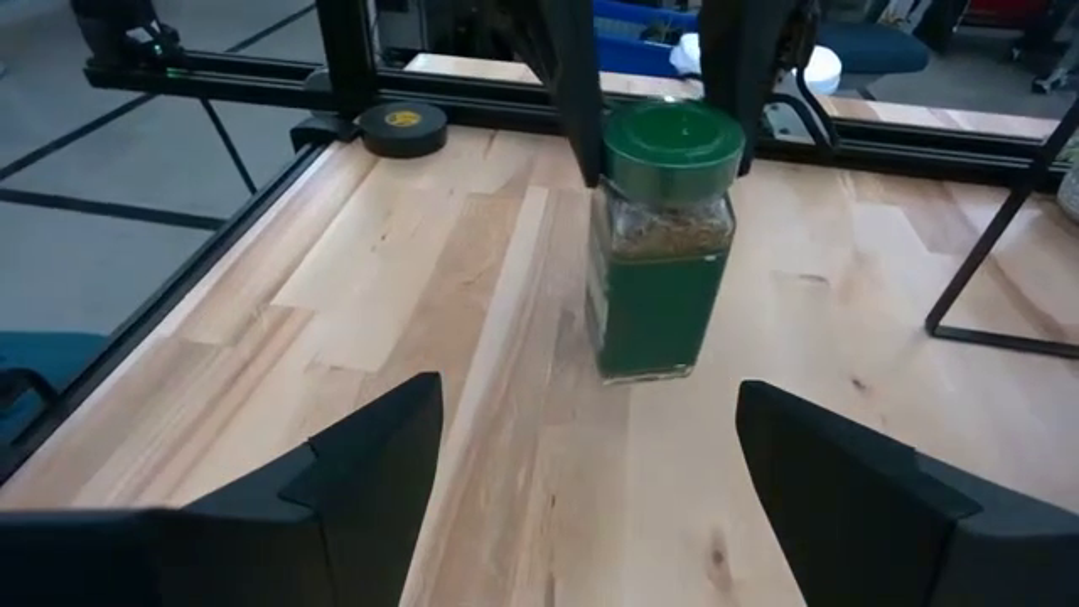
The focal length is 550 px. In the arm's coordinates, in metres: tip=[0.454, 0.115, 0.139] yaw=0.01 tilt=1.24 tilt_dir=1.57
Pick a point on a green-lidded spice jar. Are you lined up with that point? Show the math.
Green-lidded spice jar: pixel (661, 236)
Spot straight below the gripper: below the image
Gap right in the image ~ 0.028 m
Gap up in the image ~ 0.079 m
Image right, in the arm's axes = (cos(yaw), sin(yaw)) = (cos(0.01), sin(0.01)) = (1.000, 0.010)
Image up, in the arm's axes = (-sin(yaw), cos(yaw)) = (-0.010, 1.000)
Move = gap right * image right + gap up * image up = 0.028 * (1.000, 0.010) + 0.079 * (-0.010, 1.000) = (0.027, 0.079) m
New position = tip + move = (0.454, 0.115) + (0.027, 0.079) = (0.481, 0.194) m
Distance to move = sqrt(0.027**2 + 0.079**2) = 0.083 m
Lined up (within 0.02 m)? 0.083 >= 0.02, so no
